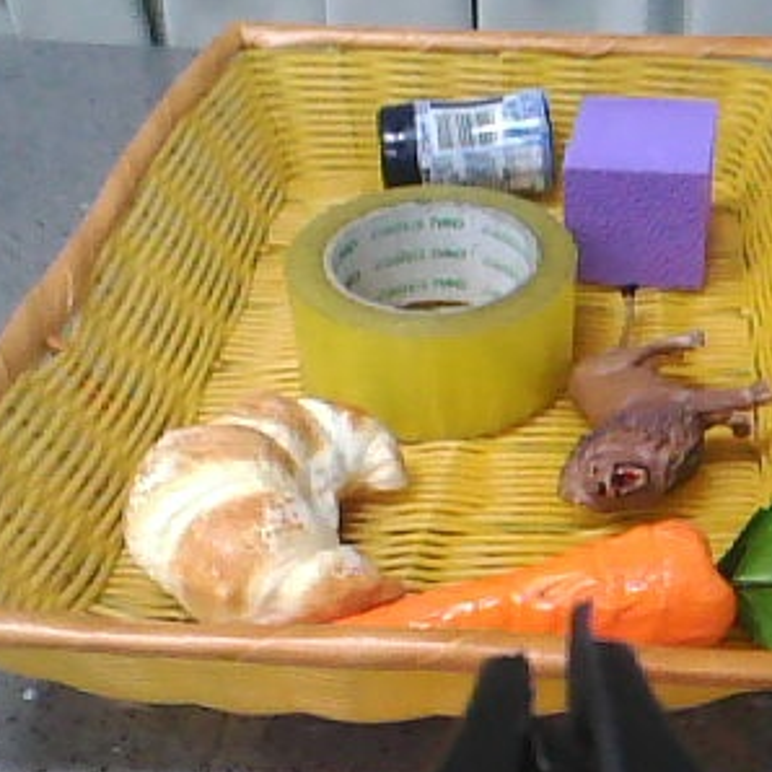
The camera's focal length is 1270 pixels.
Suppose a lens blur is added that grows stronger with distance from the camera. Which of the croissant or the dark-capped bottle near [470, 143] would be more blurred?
The dark-capped bottle.

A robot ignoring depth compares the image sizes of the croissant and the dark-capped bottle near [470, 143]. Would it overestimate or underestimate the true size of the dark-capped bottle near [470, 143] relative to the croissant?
Underestimate.

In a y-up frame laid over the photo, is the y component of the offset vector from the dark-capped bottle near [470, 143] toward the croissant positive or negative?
Negative.

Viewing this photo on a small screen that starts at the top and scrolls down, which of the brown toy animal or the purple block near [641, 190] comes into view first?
The purple block.

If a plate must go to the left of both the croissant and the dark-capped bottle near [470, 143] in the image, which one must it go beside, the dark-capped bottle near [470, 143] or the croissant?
The croissant.

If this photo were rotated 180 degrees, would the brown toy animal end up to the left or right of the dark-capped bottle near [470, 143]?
Left.

